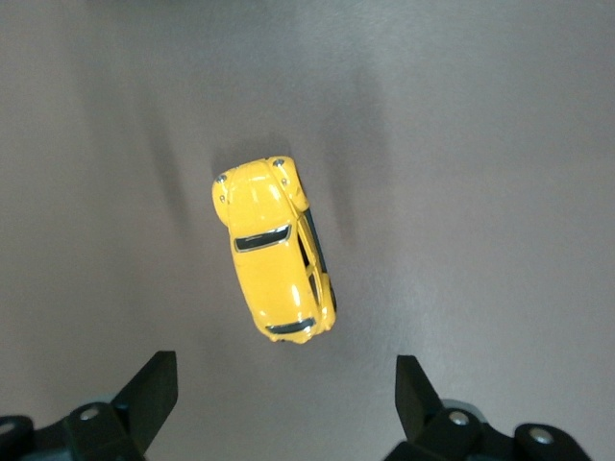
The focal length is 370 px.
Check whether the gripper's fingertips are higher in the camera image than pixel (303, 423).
yes
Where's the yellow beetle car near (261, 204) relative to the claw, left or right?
left
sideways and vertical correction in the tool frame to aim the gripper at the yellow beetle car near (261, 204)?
1.4 cm left, 7.5 cm up
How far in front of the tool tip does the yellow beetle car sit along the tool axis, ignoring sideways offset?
roughly 2.9 cm
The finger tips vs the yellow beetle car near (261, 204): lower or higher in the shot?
lower
